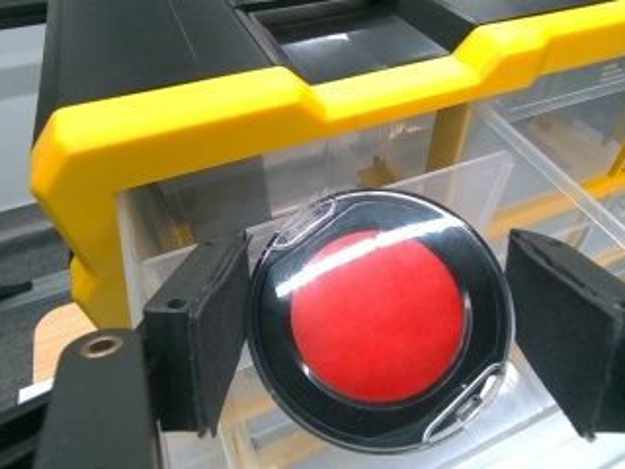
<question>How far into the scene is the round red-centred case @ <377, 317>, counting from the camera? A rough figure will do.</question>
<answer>3 in</answer>
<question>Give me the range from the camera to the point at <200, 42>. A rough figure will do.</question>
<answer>5 in</answer>
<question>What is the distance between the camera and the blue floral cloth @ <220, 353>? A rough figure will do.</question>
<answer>I don't see the blue floral cloth anywhere in the frame.</answer>
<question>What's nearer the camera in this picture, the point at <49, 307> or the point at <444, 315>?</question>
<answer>The point at <444, 315></answer>
